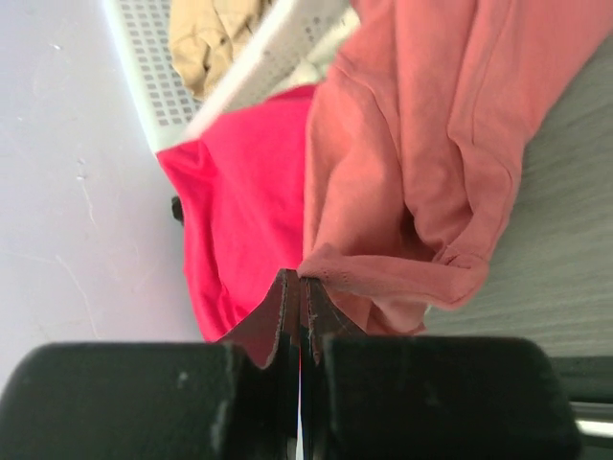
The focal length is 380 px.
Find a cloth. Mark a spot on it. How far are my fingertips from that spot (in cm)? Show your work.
Where the fingertips would meet: pixel (299, 278), depth ≈ 14.9 cm
Cloth: pixel (433, 100), depth ≈ 17.8 cm
Forward = object depth - fingertip depth = 17.8 - 14.9 = 2.9 cm
Right of the fingertips ≈ 6.3 cm
Down from the fingertips ≈ -8.1 cm
Distance = √(forward² + right² + down²) = √(2.9² + 6.3² + (-8.1)²) = 10.7 cm
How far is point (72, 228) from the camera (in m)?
0.327
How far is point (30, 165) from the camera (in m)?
0.319
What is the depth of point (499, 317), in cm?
25.7
